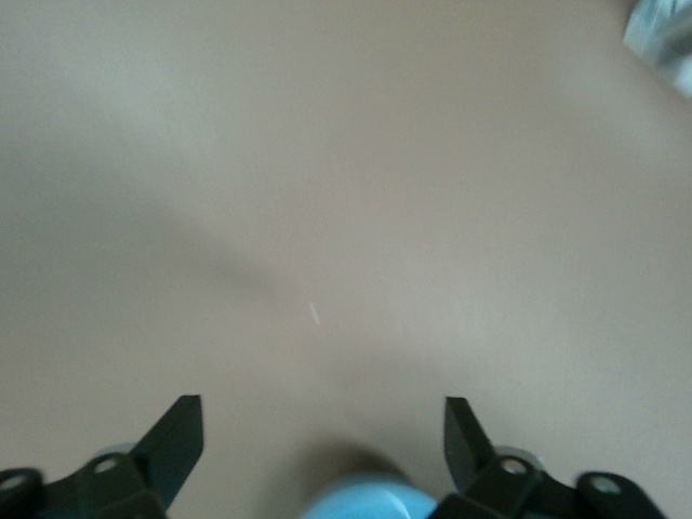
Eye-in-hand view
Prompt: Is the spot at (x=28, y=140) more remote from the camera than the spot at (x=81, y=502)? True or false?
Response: true

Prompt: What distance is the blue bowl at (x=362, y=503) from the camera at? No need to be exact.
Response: 29 cm or so.

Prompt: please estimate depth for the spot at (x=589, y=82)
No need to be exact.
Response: 33 cm or so.

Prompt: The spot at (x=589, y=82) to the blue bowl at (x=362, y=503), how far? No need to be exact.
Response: It's about 36 cm.

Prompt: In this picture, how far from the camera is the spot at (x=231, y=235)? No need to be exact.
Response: 30 cm.

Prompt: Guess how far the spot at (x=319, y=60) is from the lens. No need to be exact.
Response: 30 cm from the camera.

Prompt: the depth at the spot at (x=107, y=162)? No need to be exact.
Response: The spot at (x=107, y=162) sits about 29 cm away.

